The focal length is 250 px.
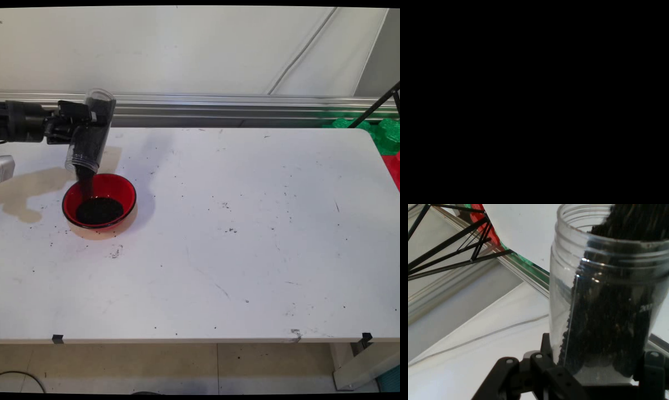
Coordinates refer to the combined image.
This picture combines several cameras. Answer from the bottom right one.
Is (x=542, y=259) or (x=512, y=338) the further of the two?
(x=512, y=338)

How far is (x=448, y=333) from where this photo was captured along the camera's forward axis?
932 millimetres

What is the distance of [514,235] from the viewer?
70.6cm

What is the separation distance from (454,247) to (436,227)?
62.2 centimetres

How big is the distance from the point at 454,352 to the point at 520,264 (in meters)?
0.407

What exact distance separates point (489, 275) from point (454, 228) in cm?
77.5

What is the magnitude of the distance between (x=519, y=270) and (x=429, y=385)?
500mm

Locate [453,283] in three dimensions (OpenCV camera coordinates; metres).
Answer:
(-0.388, -0.084, 1.129)

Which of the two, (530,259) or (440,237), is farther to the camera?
(440,237)

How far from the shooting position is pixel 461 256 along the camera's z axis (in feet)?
4.000

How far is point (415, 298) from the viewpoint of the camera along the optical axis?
1.123 metres

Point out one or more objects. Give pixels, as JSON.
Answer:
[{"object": "jar", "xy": [604, 297]}]

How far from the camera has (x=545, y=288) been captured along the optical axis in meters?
0.809

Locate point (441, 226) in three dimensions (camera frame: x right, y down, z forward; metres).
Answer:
(-0.689, -0.537, 1.776)

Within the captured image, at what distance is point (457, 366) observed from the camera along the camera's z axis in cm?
79.8

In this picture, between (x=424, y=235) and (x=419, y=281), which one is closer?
(x=419, y=281)

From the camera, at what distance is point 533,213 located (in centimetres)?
51.8

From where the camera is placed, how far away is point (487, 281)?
43.24 inches
